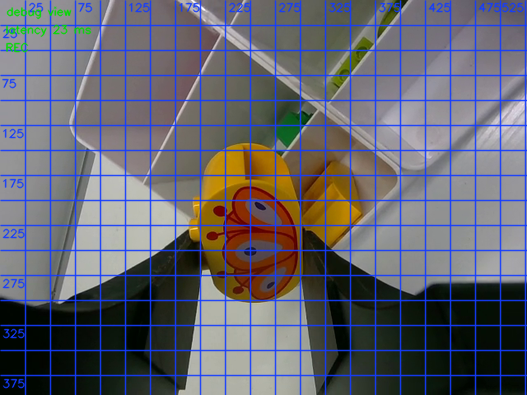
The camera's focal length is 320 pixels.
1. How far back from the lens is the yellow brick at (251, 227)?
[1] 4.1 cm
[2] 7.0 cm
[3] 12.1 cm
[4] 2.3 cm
3
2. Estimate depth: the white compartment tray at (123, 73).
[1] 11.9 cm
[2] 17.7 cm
2
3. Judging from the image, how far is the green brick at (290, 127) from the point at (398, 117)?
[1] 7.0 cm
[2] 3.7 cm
1
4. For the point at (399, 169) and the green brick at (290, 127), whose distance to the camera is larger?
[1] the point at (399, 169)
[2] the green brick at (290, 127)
2
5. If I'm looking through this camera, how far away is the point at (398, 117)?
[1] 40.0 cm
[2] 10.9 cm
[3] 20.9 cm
3
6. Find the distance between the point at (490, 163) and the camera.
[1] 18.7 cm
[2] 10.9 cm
1
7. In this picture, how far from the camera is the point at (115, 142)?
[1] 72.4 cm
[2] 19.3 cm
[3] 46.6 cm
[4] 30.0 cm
2
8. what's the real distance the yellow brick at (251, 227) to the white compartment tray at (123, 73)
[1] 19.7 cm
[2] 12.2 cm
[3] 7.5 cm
2
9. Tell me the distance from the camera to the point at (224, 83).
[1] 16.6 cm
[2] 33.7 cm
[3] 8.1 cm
1
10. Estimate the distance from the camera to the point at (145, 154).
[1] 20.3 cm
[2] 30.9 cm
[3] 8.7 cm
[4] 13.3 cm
1
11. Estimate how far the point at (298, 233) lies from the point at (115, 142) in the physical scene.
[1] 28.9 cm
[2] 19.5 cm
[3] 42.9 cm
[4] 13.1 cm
4
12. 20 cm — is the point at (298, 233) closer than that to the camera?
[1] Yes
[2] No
1
